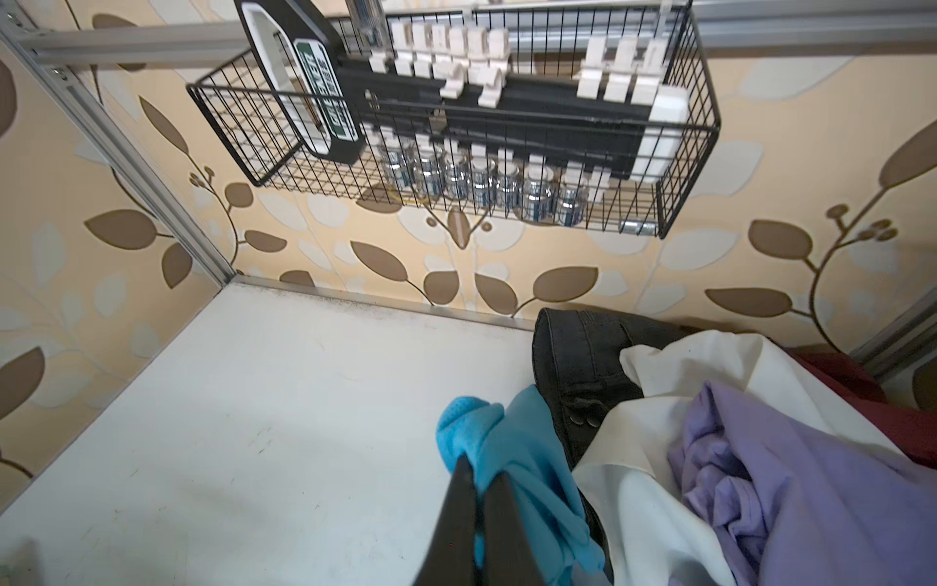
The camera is 18.6 inches above the table.
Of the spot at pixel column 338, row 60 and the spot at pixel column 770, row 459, the spot at pixel column 770, row 459 is lower.
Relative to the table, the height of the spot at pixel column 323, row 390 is 0.0 inches.
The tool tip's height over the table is 14.6 inches.
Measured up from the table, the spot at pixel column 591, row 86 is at 16.1 inches.
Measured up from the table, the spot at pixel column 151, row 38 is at 16.5 inches.
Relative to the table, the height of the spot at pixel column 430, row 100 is 15.6 inches.
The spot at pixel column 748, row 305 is 3.5 inches above the table.
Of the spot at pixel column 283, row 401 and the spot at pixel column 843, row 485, the spot at pixel column 283, row 401 is lower.
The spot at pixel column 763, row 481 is 5.7 inches above the table.
